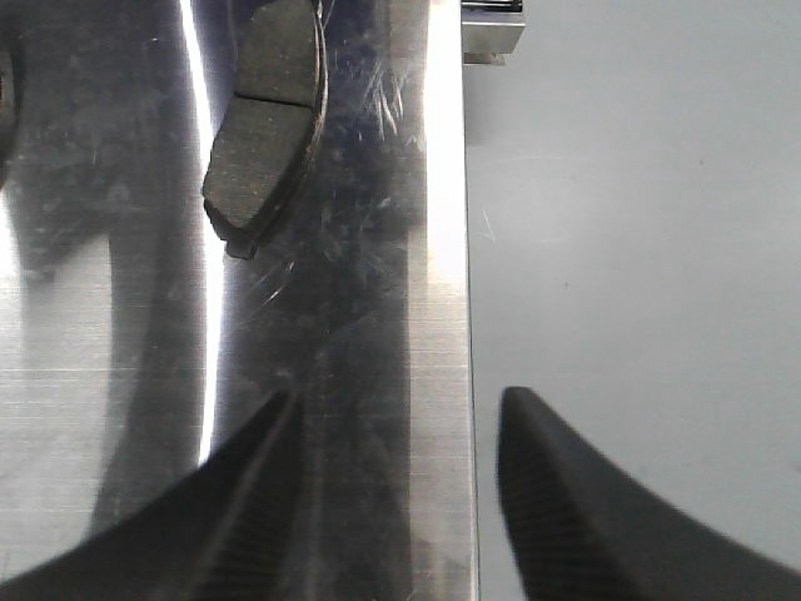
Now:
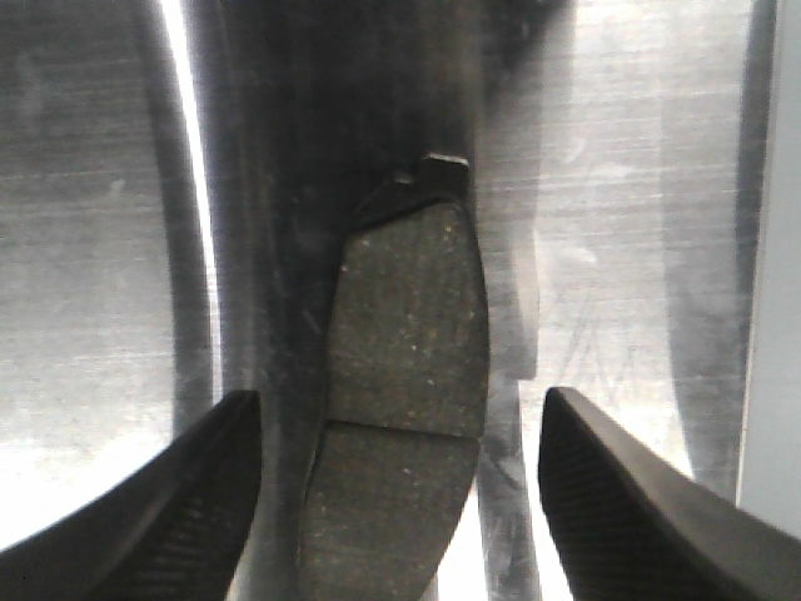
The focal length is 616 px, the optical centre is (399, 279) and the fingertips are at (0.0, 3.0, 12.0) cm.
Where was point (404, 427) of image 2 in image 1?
[272, 96]
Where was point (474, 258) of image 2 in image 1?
[313, 15]
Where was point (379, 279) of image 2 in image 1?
[268, 24]
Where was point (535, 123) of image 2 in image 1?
out of view
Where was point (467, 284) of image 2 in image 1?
[309, 27]
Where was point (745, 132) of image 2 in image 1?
out of view
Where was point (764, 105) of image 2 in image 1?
out of view
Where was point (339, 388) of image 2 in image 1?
[241, 75]
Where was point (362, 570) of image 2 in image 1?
[238, 178]
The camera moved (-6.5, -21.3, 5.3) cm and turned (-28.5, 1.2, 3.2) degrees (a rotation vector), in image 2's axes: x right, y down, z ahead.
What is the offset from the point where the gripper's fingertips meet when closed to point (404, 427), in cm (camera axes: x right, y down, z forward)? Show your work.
Same point in image 1: (272, 96)
Lens distortion: small
Without the rotation = (272, 96) rotated by (28.5, -1.2, -3.2) degrees = (186, -328)
Disparity in y = -328 - 427 = -755 px
Pixels from centre = -328 - 279 = -607 px
Depth = (focal length × move down - pixels from centre × move ahead) / disparity = (616 × (-21.3) - (-607) × 5.3) / (-755) = (-13120.8 - (-3217.1)) / (-755) = -9903.7 / (-755) = 13.1 cm
Right of the camera = (x - centre x) × depth / focal length = (404 - 399) × 13.1 / 616 = 0.1 cm
Down from the camera = (y - centre y) × depth / focal length = (427 - 279) × 13.1 / 616 = 3.1 cm
Offset = (right, down, depth) - fingertips = (0.1, 3.1, 13.1) - (0.0, 3.0, 12.0) = (0.1, 0.1, 1.1) cm
If I closed now, would that point be between the fingertips? maybe
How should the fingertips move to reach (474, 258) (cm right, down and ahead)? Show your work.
Same point in image 1: (313, 15)
Lens distortion: small
Without the rotation = (313, 15) rotated by (28.5, -1.2, -3.2) degrees = (222, -493)
Disparity in y = -493 - 258 = -751 px
Pixels from centre = -493 - 279 = -772 px
Depth = (focal length × move down - pixels from centre × move ahead) / disparity = (616 × (-21.3) - (-772) × 5.3) / (-751) = (-13120.8 - (-4091.6)) / (-751) = -9029.2 / (-751) = 12.0 cm
Right of the camera = (x - centre x) × depth / focal length = (474 - 399) × 12.0 / 616 = 1.5 cm
Down from the camera = (y - centre y) × depth / focal length = (258 - 279) × 12.0 / 616 = -0.4 cm
Offset = (right, down, depth) - fingertips = (1.5, -0.4, 12.0) - (0.0, 3.0, 12.0) = (1.5, -3.4, 0.0) cm
If I closed now, would that point be between the fingertips? no
